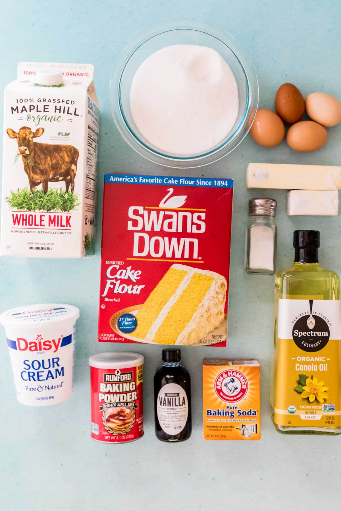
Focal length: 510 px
Camera-to-vanilla extract bottle @ (172, 399) range? [inches] Roughly is fine.
Answer:
24 inches
Tell me the distance from the viewpoint to the baking powder can. [inches] Roughly is fine.
Answer:
24 inches
What is the distance between the baking powder can @ (116, 396) and the surface at (73, 247), measured point to point? [inches] Roughly is fine.
Answer:
7 inches
Depth of the surface at (168, 312) from the viewer? [inches] Roughly is fine.
Answer:
24 inches
How far do you reckon the glass salt shaker @ (261, 237) is from the surface at (206, 2)? [inches] Roughly is fine.
Answer:
12 inches
Give me the range from the camera to the clear glass bowl. [inches] Roughly is fine.
Answer:
24 inches
The clear glass bowl @ (183, 38) from the vanilla extract bottle @ (172, 399), distance? [inches] Roughly is fine.
Answer:
17 inches
how far away is the glass salt shaker from the camera in this shot
[inches] Roughly is fine.
Answer:
24 inches
